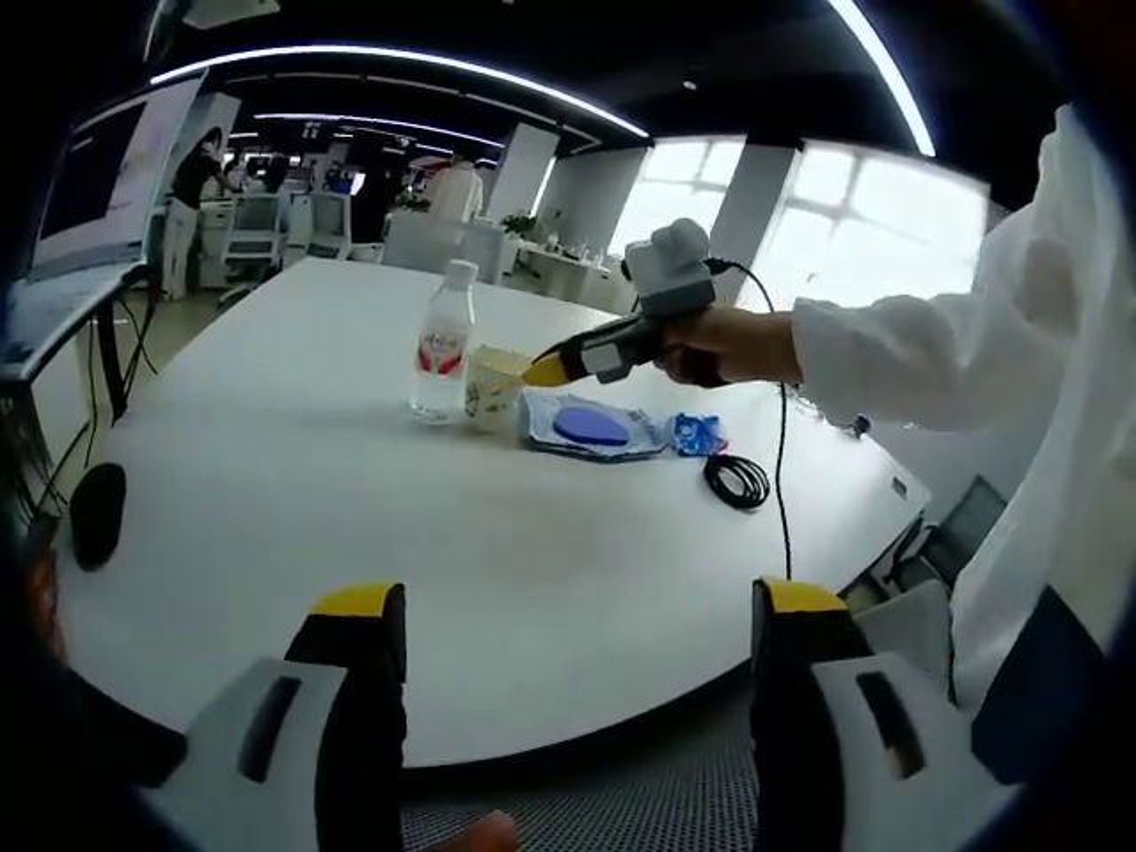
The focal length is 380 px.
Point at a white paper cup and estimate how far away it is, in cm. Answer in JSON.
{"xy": [494, 371], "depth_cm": 38.3}
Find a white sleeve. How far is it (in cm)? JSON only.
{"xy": [870, 364], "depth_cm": 21.6}
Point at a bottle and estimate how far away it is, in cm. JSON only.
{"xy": [444, 338], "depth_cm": 34.2}
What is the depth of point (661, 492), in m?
0.436
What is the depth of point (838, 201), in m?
1.938
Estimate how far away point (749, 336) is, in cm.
27.7
